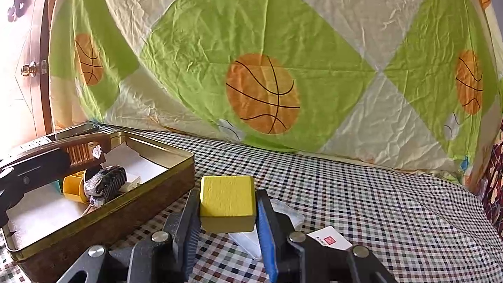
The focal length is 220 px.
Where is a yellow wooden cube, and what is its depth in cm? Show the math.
Pixel: (227, 202)
Edge pixels: (200, 205), (255, 204)
Apparent size = sqrt((255 - 200)**2 + (205 - 204)**2) = 55 px
Real size ~ 2.8 cm
Distance = focal length * real size / apparent size = 220 * 2.8 / 55 = 11.2 cm
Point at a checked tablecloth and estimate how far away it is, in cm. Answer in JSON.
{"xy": [381, 214], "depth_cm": 25.3}
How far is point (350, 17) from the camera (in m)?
0.316
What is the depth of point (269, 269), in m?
0.069
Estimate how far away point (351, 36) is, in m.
0.328
